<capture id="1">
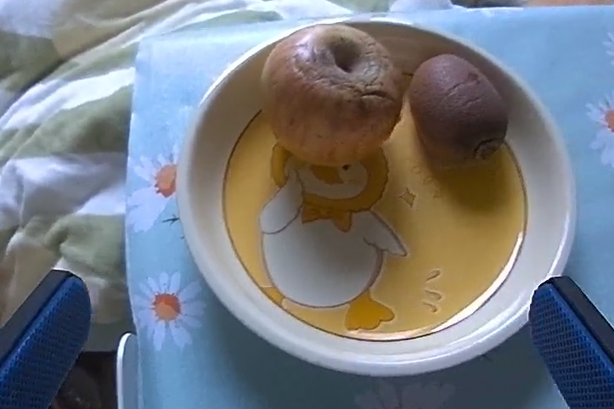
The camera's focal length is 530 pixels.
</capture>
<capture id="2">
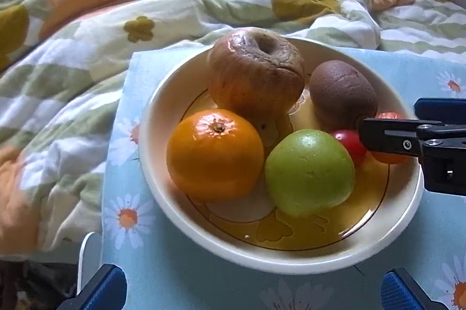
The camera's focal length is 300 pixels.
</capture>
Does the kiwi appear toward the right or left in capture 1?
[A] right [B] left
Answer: A
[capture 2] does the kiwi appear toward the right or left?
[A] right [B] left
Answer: A
